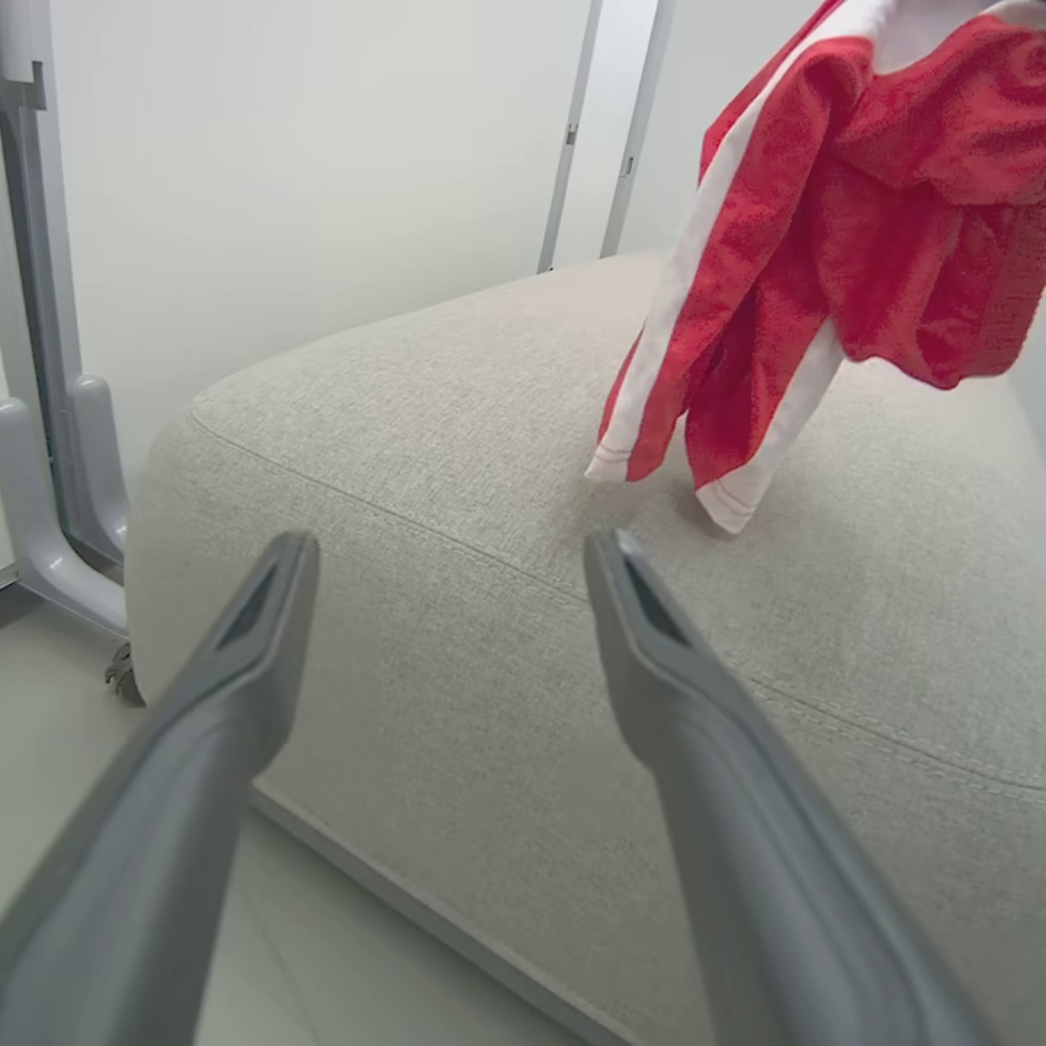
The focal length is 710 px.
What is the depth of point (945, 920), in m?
0.25
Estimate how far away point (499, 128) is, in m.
1.13
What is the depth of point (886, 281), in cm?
26.1
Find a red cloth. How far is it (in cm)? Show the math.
Location: (862, 249)
Edge pixels: (699, 192), (1030, 320)
Size in the image = sqrt((1030 - 699)^2 + (320 - 192)^2) = 355 px
Real size ≈ 12.9 cm
Distance from the camera = focal length * real size / size in the image = 710 * 12.9 / 355 = 25.8 cm
